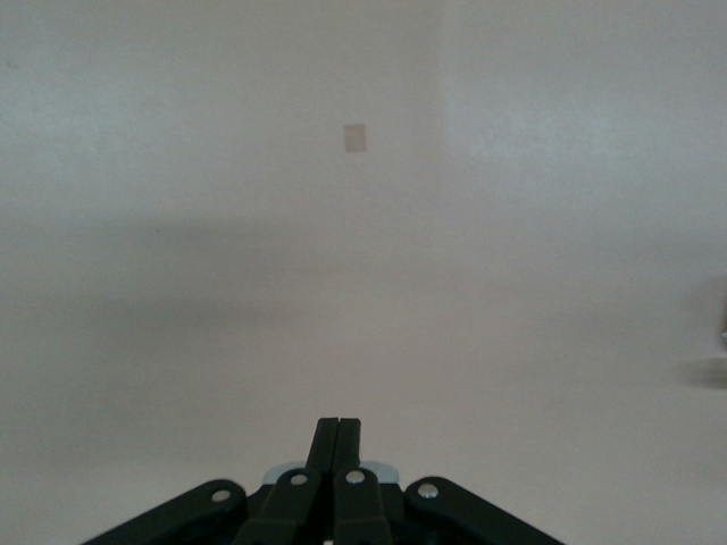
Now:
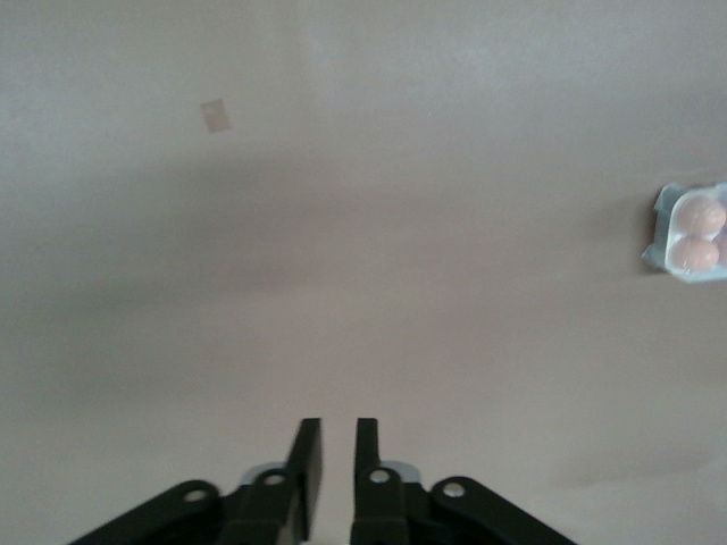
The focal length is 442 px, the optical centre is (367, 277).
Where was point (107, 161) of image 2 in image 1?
[246, 162]
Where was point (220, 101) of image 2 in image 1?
[363, 126]
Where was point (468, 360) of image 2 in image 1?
[540, 413]
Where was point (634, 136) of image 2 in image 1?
out of view
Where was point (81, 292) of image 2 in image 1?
[183, 280]
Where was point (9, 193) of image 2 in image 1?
[149, 176]
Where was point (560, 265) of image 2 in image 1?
[644, 330]
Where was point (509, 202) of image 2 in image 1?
[605, 262]
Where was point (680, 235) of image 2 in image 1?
out of view
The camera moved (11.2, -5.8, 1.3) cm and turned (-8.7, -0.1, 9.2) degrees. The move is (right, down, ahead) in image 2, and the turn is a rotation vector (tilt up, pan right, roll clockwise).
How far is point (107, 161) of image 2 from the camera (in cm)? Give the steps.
In image 1: (246, 162)
Lens distortion: small
Corrected for the turn = (246, 162) rotated by (8.7, 0.1, -9.2) degrees = (218, 110)
Parallax in x = 218 − 107 = 111 px
Pixels from centre = 218 − 367 = -149 px
Depth = (focal length × move right − pixels from centre × move ahead) ÷ parallax = (442 × 11.2 − (-149) × 1.3) ÷ 111 = (4950.4 − (-193.7)) ÷ 111 = 5144.1 ÷ 111 = 46.3 cm
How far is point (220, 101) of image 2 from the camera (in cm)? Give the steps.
In image 1: (363, 126)
Lens distortion: small
Corrected for the turn = (363, 126) rotated by (8.7, 0.1, -9.2) degrees = (332, 49)
Parallax in x = 332 − 220 = 112 px
Pixels from centre = 332 − 367 = -35 px
Depth = (focal length × move right − pixels from centre × move ahead) ÷ parallax = (442 × 11.2 − (-35) × 1.3) ÷ 112 = (4950.4 − (-45.5)) ÷ 112 = 4995.9 ÷ 112 = 44.6 cm
